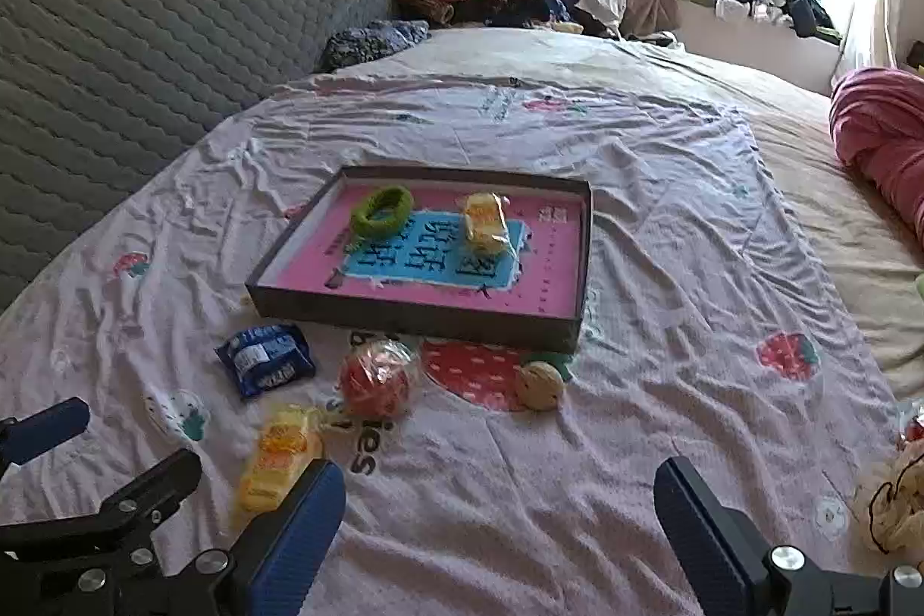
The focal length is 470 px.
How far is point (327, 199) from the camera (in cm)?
50.6
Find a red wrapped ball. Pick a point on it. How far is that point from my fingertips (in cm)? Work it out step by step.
Where the fingertips would meet: at (507, 466), depth ~ 12.9 cm
Red wrapped ball: at (377, 378), depth ~ 28.6 cm
Ahead = object depth - fingertip depth = 28.6 - 12.9 = 15.7 cm
Right of the fingertips ~ -8.1 cm
Down from the fingertips ~ -1.2 cm
Distance = sqrt(ahead**2 + right**2 + down**2) = sqrt(15.7**2 + (-8.1)**2 + (-1.2)**2) = 17.7 cm
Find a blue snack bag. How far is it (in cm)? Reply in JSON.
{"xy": [267, 359], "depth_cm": 33.3}
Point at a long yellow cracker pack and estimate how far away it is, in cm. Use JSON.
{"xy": [278, 465], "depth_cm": 25.6}
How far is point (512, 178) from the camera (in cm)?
51.6
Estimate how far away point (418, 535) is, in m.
0.253
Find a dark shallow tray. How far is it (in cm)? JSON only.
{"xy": [417, 325], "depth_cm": 38.0}
